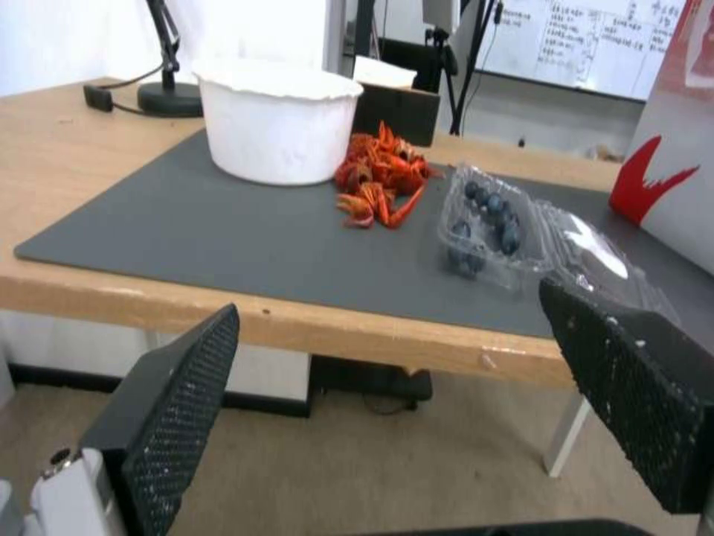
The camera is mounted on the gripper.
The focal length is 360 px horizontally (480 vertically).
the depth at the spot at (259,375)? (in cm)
The depth is 119.1 centimeters.
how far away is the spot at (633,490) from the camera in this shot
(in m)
Looks like 1.198 meters.
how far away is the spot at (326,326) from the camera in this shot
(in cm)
Its depth is about 28.1 centimeters.
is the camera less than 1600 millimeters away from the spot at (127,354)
Yes.
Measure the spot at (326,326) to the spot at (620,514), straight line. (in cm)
Looks like 130.8 centimeters.
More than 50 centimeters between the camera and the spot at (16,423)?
Yes.
